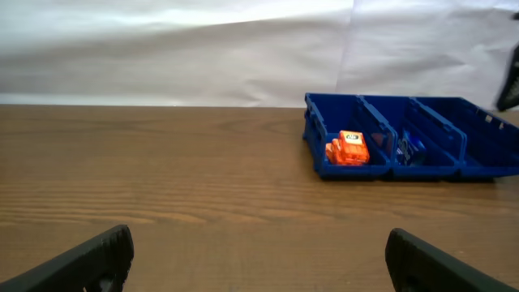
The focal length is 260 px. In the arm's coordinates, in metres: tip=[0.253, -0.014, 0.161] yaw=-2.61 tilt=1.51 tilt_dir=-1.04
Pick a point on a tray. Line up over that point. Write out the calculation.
Tray: at (426, 171)
Spot straight below the gripper: below the image
Offset right in the image ≈ 0.240 m
Offset up in the image ≈ 0.258 m
Image right, in the arm's axes = (cos(yaw), sin(yaw)) = (cos(-2.61), sin(-2.61)) = (-0.862, -0.507)
Image up, in the arm's axes = (-sin(yaw), cos(yaw)) = (0.507, -0.862)
Move = offset right × image right + offset up × image up = 0.240 × (-0.862, -0.507) + 0.258 × (0.507, -0.862) = (-0.076, -0.344) m
New position = tip + move = (0.253, -0.014) + (-0.076, -0.344) = (0.177, -0.358) m
Distance to move = √((-0.076)² + (-0.344)²) = 0.352 m
Already lined up (within 0.02 m)? 0.352 ≥ 0.02, so no
